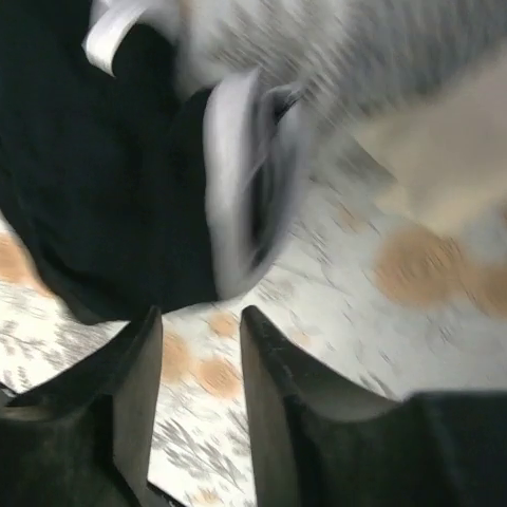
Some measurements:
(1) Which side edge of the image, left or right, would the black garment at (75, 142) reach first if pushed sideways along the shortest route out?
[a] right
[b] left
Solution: b
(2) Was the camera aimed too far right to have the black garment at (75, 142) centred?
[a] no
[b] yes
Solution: b
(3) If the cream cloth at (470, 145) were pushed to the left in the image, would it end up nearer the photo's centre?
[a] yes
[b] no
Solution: a
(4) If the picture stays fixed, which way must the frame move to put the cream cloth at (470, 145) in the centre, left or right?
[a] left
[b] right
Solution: b
